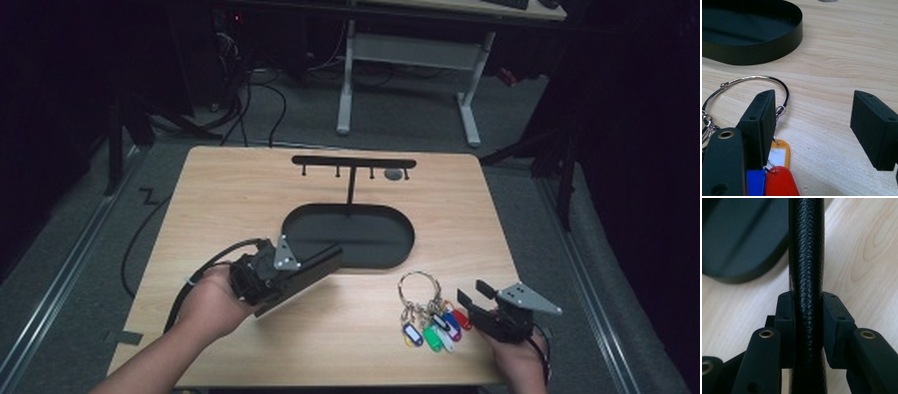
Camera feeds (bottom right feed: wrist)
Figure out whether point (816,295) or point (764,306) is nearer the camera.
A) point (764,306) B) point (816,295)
B
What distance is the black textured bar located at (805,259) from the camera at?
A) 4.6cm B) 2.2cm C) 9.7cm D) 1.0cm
C
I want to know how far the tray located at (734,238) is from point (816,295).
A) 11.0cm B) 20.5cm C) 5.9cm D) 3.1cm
B
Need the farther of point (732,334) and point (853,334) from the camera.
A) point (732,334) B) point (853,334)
A
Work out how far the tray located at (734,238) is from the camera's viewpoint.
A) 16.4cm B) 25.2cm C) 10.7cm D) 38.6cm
B
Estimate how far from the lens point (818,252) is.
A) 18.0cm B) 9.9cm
B
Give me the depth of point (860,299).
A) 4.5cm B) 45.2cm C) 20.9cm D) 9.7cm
C
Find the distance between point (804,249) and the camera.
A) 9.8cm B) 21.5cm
A
